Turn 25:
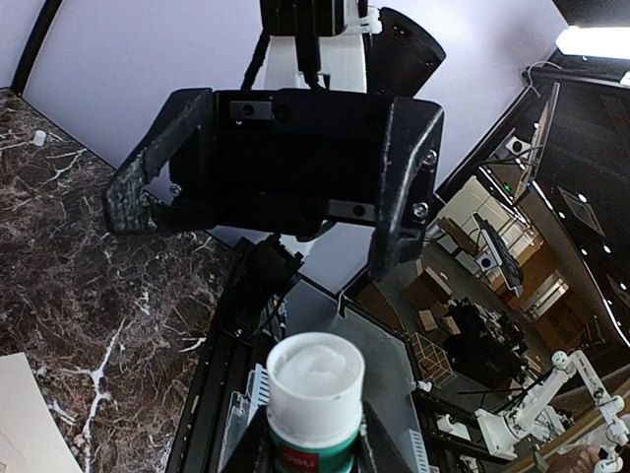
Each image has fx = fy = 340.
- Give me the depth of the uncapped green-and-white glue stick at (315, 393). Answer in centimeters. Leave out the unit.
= 6.2
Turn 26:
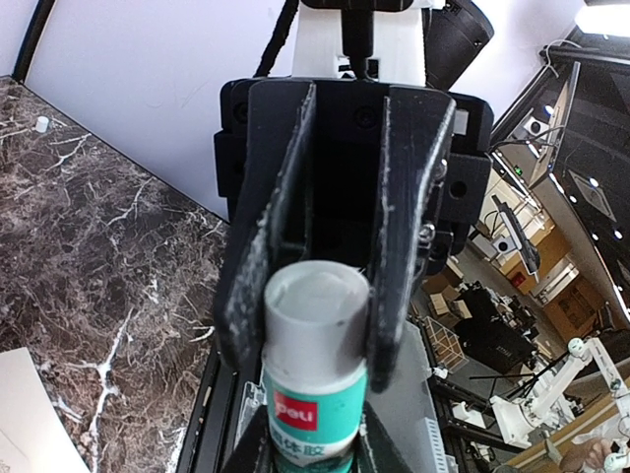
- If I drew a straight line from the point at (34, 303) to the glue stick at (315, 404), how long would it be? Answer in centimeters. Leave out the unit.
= 38.9
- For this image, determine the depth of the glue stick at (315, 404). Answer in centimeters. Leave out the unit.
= 6.2
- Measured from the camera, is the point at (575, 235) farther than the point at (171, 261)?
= yep
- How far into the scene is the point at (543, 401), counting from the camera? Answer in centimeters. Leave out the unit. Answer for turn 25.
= 68.3
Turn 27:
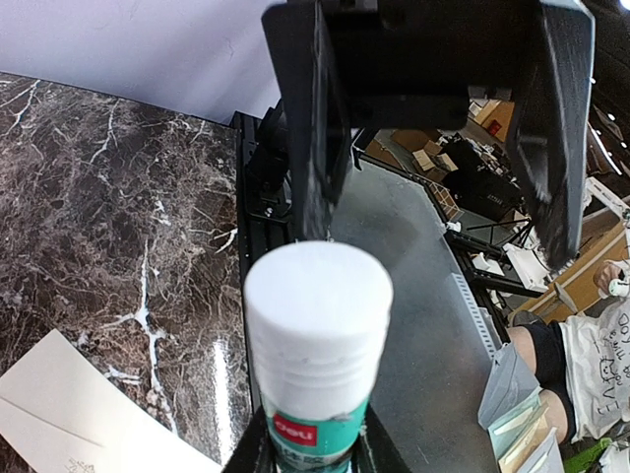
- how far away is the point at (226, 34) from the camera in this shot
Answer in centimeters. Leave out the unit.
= 53.9
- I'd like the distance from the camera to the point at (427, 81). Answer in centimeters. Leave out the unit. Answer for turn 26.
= 16.0
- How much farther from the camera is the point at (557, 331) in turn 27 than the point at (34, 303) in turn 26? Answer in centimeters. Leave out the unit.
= 48.9
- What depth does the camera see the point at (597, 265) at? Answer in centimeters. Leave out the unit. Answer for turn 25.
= 412.3
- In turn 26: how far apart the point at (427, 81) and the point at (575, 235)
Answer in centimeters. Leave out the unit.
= 645.5
